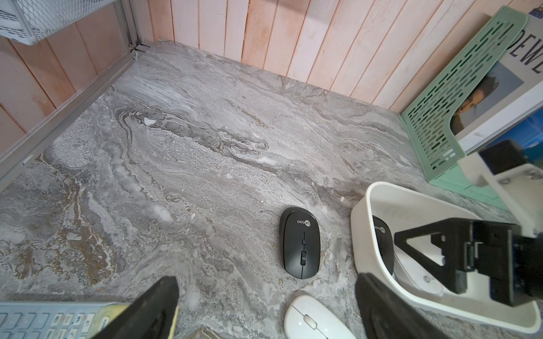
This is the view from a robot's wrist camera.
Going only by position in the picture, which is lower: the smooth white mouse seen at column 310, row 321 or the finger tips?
the smooth white mouse seen at column 310, row 321

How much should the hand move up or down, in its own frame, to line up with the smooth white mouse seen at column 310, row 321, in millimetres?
down: 170 millimeters

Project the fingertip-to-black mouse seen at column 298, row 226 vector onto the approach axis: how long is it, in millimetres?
148 millimeters

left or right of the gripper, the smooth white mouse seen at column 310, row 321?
right

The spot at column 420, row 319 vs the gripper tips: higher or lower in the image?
lower

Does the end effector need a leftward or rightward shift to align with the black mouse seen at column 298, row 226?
right

